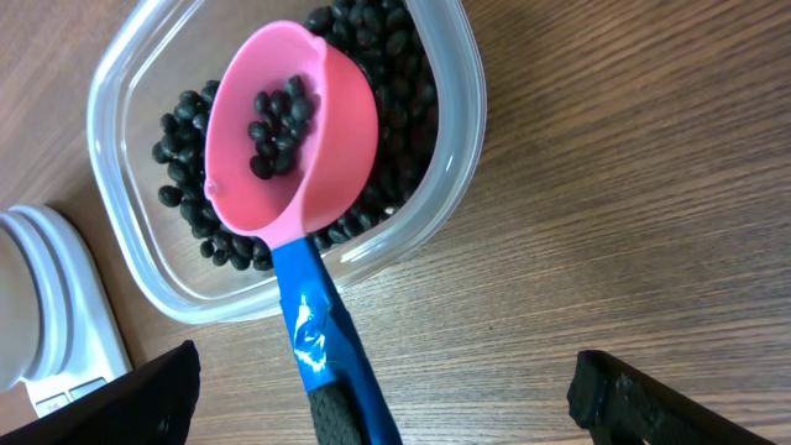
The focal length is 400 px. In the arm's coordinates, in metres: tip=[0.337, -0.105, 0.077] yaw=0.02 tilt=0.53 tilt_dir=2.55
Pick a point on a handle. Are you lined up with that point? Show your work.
Handle: at (336, 371)
Spot straight below the gripper: (480, 277)
Error right in the image ≈ -0.014 m
Error up in the image ≈ -0.004 m
Image right, in the arm's axes = (cos(yaw), sin(yaw)) = (cos(0.02), sin(0.02)) = (1.000, 0.020)
Image up, in the arm's axes = (-sin(yaw), cos(yaw)) = (-0.020, 1.000)
Move = error right × image right + error up × image up = -0.014 × (1.000, 0.020) + (-0.004) × (-0.020, 1.000) = (-0.014, -0.004) m
Target = tip + move = (0.337, -0.105) + (-0.014, -0.004) = (0.323, -0.109) m
Distance to move = √((-0.014)² + (-0.004)²) = 0.015 m
Lined up (within 0.02 m)? 0.015 < 0.02, so yes
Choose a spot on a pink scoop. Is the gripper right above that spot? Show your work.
Pink scoop: at (336, 148)
Spot straight below the gripper: (480, 277)
Error right in the image ≈ -0.030 m
Error up in the image ≈ 0.053 m
Image right, in the arm's axes = (cos(yaw), sin(yaw)) = (cos(0.02), sin(0.02)) = (1.000, 0.020)
Image up, in the arm's axes = (-sin(yaw), cos(yaw)) = (-0.020, 1.000)
Move = error right × image right + error up × image up = -0.030 × (1.000, 0.020) + 0.053 × (-0.020, 1.000) = (-0.031, 0.052) m
Target = tip + move = (0.337, -0.105) + (-0.031, 0.052) = (0.306, -0.053) m
Distance to move = √((-0.031)² + 0.052²) = 0.061 m
Lined up (within 0.02 m)? 0.061 ≥ 0.02, so no
